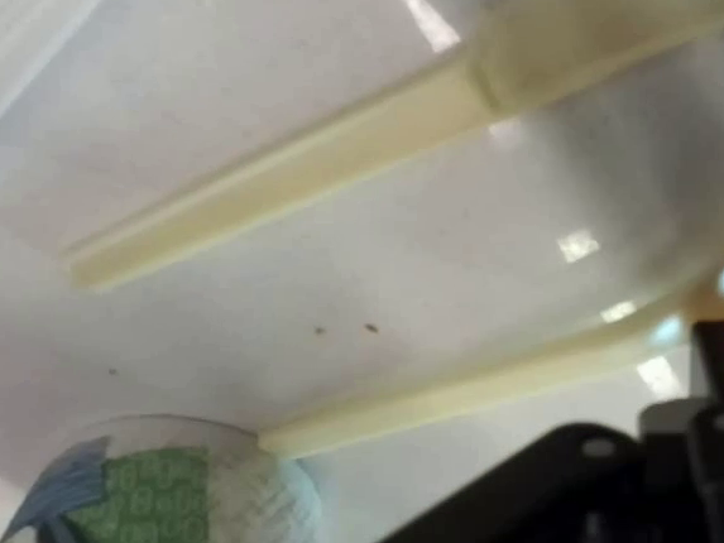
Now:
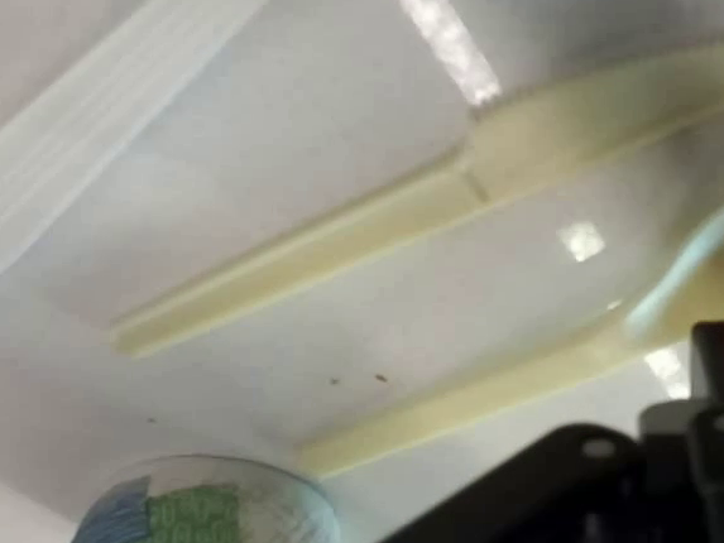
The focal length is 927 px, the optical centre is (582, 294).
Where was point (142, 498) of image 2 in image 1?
[99, 459]
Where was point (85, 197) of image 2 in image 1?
[36, 92]
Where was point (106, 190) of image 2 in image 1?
[61, 83]
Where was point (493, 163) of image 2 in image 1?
[507, 65]
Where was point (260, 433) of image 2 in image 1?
[235, 391]
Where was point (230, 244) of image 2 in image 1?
[203, 157]
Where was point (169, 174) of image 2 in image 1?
[134, 67]
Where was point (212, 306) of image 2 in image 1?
[182, 233]
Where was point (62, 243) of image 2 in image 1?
[10, 149]
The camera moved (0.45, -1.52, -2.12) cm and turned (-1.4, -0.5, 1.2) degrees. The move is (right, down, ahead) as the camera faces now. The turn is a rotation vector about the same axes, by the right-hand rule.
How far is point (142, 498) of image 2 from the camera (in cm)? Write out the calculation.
Same point in image 1: (99, 459)
Lens distortion: small
With the camera's turn undone = (99, 459) rotated by (1.4, 0.5, -1.2) degrees = (115, 445)
Parallax in y = 445 - 498 = -53 px
Pixels from centre = 445 - 294 = 151 px
Depth = (focal length × move down - pixels from centre × move ahead) / parallax = (927 × (-1.52) - 151 × (-2.12)) / (-53) = (-1409.04 - (-320.12)) / (-53) = -1088.92 / (-53) = 20.5 cm
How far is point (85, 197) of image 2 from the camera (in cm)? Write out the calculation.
Same point in image 1: (36, 92)
Lens distortion: small
With the camera's turn undone = (36, 92) rotated by (1.4, 0.5, -1.2) degrees = (40, 81)
Parallax in y = 81 - 197 = -116 px
Pixels from centre = 81 - 294 = -213 px
Depth = (focal length × move down - pixels from centre × move ahead) / parallax = (927 × (-1.52) - (-213) × (-2.12)) / (-116) = (-1409.04 - 451.56) / (-116) = -1860.6 / (-116) = 16.0 cm
